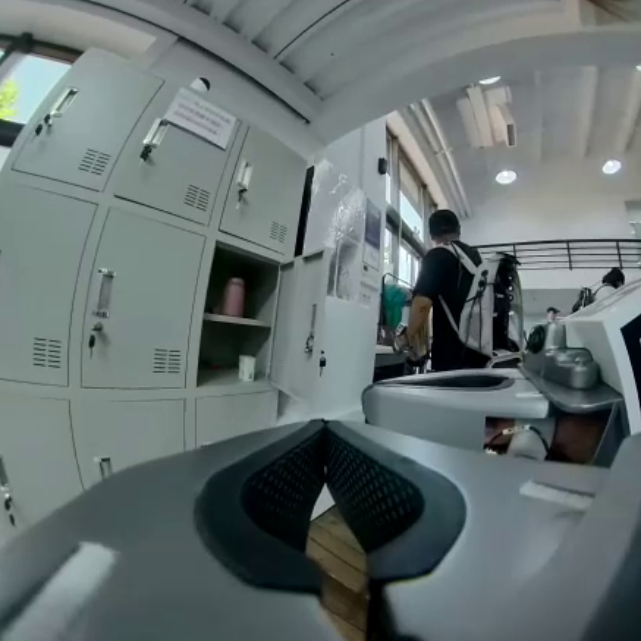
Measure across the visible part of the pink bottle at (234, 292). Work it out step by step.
True size ~ 13.7 cm
Endpoints: (230, 316), (237, 277)
Size in pixels = sqrt((237 - 230)**2 + (316 - 277)**2) = 40 px
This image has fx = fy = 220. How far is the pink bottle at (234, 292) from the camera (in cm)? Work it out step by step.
Distance from the camera = focal length * true size / size in pixels = 220 * 13.7 / 40 = 75.3 cm
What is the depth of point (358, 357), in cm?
104.8
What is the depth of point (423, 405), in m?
0.10
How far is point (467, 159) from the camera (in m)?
4.14
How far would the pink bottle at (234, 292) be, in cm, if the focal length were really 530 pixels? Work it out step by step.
Distance from the camera = focal length * true size / size in pixels = 530 * 13.7 / 40 = 181.5 cm
